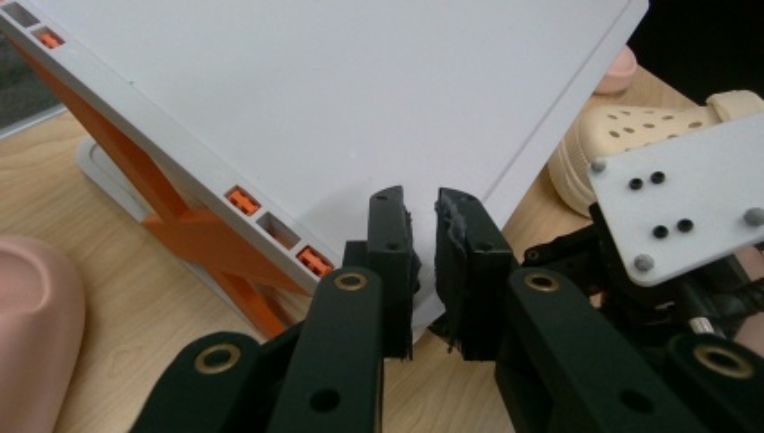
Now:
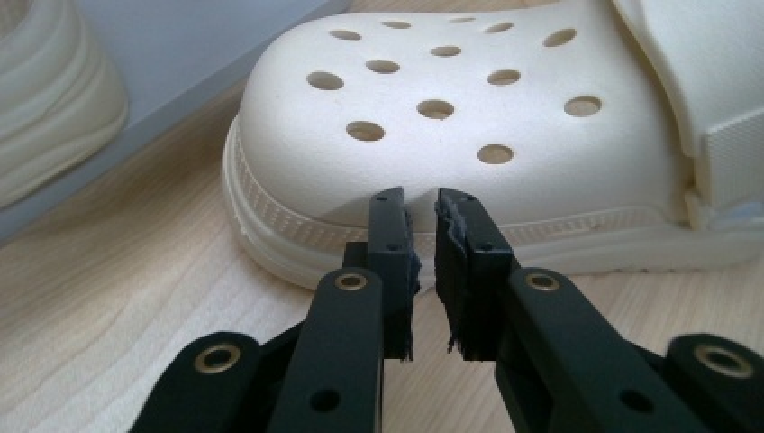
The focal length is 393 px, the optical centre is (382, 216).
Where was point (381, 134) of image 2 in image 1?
hidden
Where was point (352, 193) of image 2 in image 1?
hidden
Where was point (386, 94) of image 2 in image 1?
hidden
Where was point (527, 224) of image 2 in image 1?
hidden
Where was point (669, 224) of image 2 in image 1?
hidden
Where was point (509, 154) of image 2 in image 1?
hidden
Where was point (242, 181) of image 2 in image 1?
hidden
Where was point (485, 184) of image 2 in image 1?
hidden
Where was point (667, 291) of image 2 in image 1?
hidden
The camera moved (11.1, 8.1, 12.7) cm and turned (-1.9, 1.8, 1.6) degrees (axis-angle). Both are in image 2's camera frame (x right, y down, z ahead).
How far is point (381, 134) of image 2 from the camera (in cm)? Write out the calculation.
Match in image 1: hidden, so can't triangulate
Depth by eye ~ 11.7 cm
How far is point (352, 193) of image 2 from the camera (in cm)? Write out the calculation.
Match in image 1: hidden, so can't triangulate
Depth by eye ~ 10.8 cm
